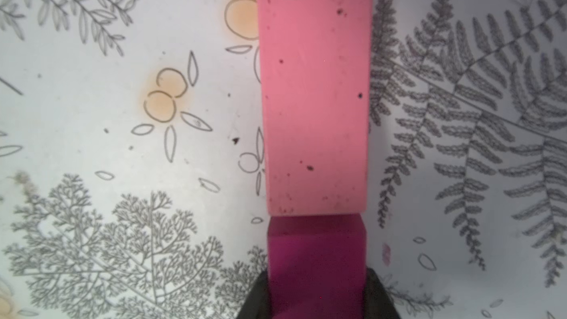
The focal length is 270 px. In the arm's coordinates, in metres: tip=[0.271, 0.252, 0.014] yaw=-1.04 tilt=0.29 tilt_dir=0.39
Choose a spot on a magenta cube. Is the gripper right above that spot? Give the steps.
Magenta cube: pixel (315, 273)
Spot straight below the gripper: (315, 285)
Offset right in the picture: about -0.001 m
Offset up in the picture: about 0.014 m
Picture right, in the arm's axes = (cos(yaw), sin(yaw)) = (cos(-1.04), sin(-1.04)) = (0.506, -0.862)
Picture up, in the arm's axes = (-sin(yaw), cos(yaw)) = (0.862, 0.506)
Move = offset right * picture right + offset up * picture up = -0.001 * (0.506, -0.862) + 0.014 * (0.862, 0.506) = (0.012, 0.008) m
Goal = tip + move = (0.271, 0.252) + (0.012, 0.008) = (0.283, 0.260) m
Distance to move = sqrt(0.012^2 + 0.008^2) = 0.014 m
Lined up (within 0.02 m)? 0.014 < 0.02, so yes
